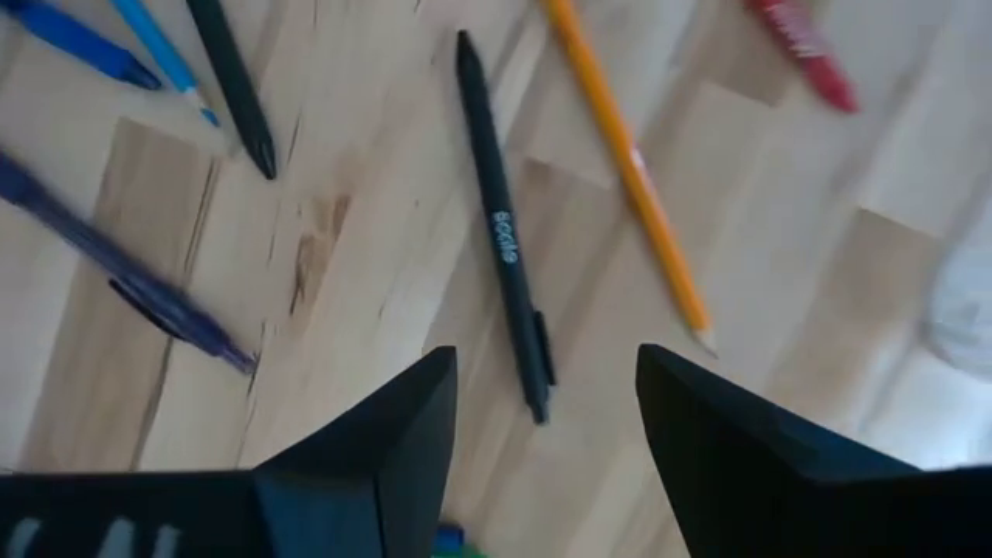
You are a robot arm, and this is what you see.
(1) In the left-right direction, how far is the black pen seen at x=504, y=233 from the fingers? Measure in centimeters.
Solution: left by 1.1 centimeters
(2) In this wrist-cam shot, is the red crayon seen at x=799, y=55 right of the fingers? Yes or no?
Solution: yes
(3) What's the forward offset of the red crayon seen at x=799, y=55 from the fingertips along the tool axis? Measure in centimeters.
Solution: about 10.4 centimeters
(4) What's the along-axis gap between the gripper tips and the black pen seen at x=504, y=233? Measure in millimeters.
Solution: about 84 millimeters
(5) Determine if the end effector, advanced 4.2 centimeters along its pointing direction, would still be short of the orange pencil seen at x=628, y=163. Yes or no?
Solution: yes
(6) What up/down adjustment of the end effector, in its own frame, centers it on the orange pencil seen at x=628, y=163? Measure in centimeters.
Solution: up by 3.1 centimeters
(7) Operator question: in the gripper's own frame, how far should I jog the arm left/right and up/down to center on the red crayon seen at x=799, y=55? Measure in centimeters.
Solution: right by 9.6 centimeters and up by 6.9 centimeters
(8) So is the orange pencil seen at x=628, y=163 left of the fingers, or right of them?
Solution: right
